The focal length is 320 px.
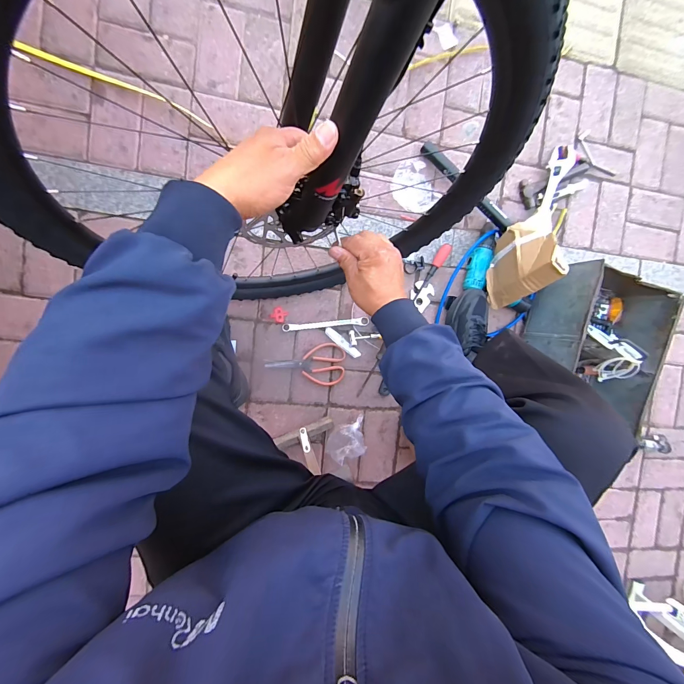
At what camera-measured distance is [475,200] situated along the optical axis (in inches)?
21.75

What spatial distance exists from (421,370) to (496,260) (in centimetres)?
56.5

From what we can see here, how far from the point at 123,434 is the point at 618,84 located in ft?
4.472

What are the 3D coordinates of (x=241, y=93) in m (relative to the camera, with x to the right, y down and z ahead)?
(-0.231, -0.570, 0.739)

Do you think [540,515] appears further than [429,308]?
No

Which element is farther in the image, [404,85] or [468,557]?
[404,85]

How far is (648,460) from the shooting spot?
0.988 meters

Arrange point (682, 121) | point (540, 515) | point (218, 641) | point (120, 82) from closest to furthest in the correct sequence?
point (218, 641) < point (540, 515) < point (120, 82) < point (682, 121)

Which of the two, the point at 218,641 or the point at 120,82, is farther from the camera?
the point at 120,82

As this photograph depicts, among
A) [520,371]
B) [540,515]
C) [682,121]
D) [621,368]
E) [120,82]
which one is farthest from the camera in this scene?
[682,121]

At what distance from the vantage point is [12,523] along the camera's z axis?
165mm

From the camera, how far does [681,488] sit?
101.7cm

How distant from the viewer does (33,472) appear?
0.177m

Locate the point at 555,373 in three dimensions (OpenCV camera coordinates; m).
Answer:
(0.311, 0.046, 0.470)

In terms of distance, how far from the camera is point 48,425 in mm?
188

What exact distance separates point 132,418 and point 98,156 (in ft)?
2.472

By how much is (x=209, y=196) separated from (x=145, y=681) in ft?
0.996

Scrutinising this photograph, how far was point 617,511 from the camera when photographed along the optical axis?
99.1cm

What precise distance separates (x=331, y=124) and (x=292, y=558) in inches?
13.69

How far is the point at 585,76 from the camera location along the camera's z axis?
0.864 meters

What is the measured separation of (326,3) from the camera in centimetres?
30.2

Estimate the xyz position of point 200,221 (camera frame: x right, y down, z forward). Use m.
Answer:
(-0.115, -0.098, 0.262)

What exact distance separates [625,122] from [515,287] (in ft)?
2.065
